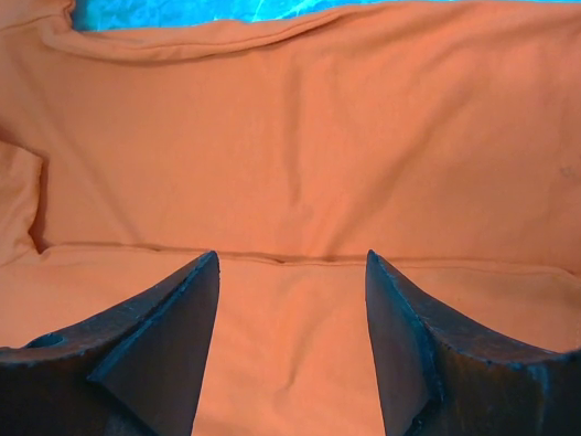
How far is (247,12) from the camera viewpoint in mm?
272

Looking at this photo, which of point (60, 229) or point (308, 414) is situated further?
point (60, 229)

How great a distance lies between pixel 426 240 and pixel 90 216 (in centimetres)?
23.1

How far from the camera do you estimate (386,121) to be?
0.830 feet

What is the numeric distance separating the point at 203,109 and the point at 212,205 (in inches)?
2.48

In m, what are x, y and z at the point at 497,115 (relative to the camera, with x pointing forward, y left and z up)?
(0.236, -0.115, 0.057)

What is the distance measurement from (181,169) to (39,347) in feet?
0.75

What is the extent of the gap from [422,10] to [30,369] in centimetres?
25.8

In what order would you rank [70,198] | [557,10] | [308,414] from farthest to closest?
1. [70,198]
2. [308,414]
3. [557,10]

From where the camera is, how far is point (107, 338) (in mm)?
78

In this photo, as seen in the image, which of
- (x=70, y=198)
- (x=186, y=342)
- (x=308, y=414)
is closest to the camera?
(x=186, y=342)

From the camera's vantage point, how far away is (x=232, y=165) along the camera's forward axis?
0.28 m

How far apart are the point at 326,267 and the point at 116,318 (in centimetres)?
18.6

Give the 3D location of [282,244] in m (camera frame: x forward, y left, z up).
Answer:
(0.275, 0.005, -0.017)

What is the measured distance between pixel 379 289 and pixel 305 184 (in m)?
0.15

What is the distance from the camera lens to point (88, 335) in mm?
82

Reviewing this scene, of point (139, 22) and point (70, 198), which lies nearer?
point (139, 22)

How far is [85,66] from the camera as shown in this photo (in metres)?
0.31

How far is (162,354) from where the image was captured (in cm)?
9.6

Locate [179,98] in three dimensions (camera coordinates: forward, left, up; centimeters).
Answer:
(28.9, 7.4, 7.9)

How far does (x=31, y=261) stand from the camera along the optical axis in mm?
332

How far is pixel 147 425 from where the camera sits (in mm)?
87
